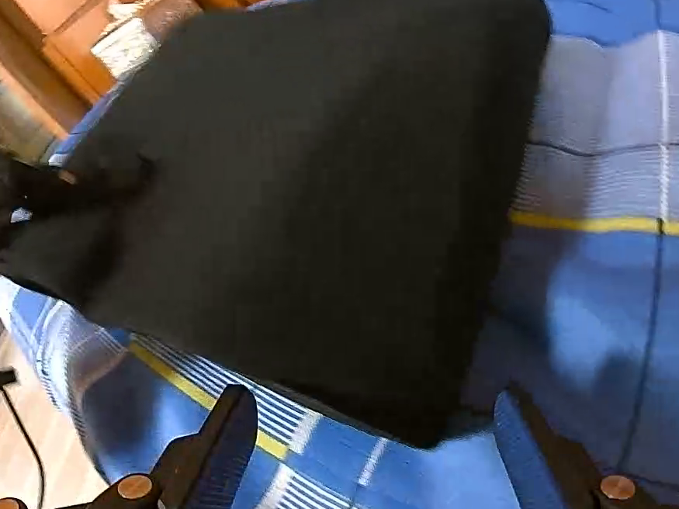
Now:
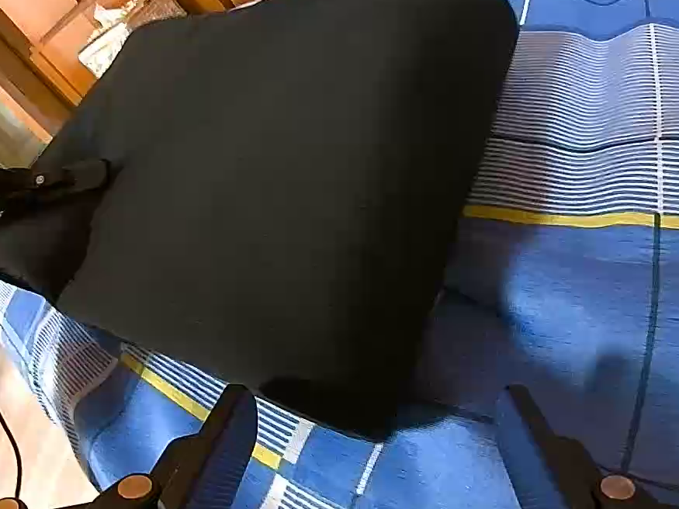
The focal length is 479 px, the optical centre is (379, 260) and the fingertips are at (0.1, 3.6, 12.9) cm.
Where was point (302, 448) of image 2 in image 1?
[307, 439]
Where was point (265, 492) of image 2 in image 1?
[269, 481]
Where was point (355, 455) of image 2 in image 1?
[360, 446]
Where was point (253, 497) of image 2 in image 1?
[257, 486]
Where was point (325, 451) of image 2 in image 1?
[330, 443]
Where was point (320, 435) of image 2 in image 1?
[326, 426]
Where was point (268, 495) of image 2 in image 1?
[273, 484]
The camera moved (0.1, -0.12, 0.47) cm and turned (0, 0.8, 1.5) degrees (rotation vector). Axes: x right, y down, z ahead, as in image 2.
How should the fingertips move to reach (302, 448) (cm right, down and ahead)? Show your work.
Match in image 1: (307, 439)
Lens distortion: small
Corrected for the turn = (307, 439) rotated by (0, -0.8, -1.5) degrees = (305, 441)
Disparity in y = 441 - 448 = -7 px, too small to triangulate
Depth ~ 17.5 cm
Right of the camera ~ -3.0 cm
Down from the camera ~ 7.4 cm
From the fingertips = (right, down, depth) - fingertips = (-3.0, 7.4, 17.5) - (0.1, 3.6, 12.9) = (-3.1, 3.8, 4.6) cm
Between the fingers? no
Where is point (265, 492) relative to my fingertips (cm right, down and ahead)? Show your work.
Match in image 1: (269, 481)
Lens distortion: too large to triangulate
Depth ~ 16.9 cm
Right of the camera ~ -4.5 cm
Down from the camera ~ 9.1 cm
From the fingertips = (right, down, depth) - fingertips = (-4.5, 9.1, 16.9) - (0.1, 3.6, 12.9) = (-4.6, 5.5, 4.0) cm
Between the fingers? no
